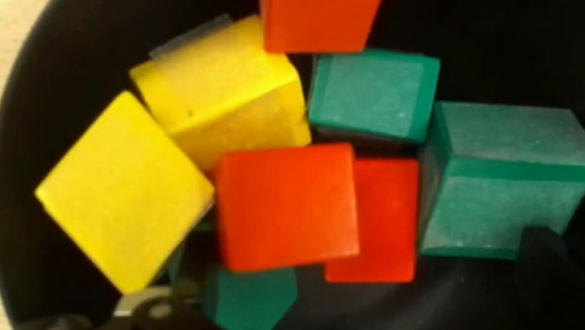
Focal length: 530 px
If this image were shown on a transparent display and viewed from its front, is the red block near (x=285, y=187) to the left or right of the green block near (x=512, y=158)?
Left
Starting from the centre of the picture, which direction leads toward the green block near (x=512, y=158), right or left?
Right
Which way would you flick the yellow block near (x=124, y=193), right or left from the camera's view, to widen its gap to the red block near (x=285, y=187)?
Left
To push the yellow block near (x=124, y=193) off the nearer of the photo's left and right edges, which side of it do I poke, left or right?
Right
